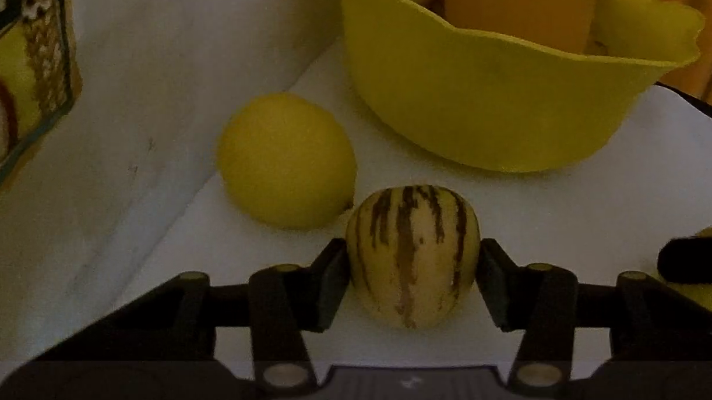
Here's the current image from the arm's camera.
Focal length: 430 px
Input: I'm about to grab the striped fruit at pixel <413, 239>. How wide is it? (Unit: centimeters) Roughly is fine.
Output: about 4cm
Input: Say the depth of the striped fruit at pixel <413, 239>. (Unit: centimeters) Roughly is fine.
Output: about 13cm
